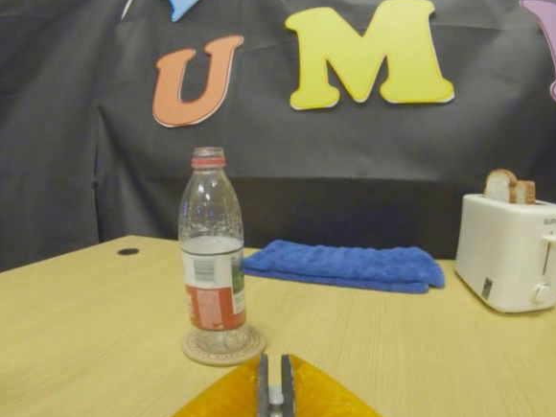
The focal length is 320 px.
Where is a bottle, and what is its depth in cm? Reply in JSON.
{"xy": [209, 215], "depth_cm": 28.5}
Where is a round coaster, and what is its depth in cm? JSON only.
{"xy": [209, 359], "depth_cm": 30.2}
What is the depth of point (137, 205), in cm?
97.5
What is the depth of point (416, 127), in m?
0.564
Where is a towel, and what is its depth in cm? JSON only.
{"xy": [401, 269], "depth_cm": 52.7}
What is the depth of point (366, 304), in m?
0.436
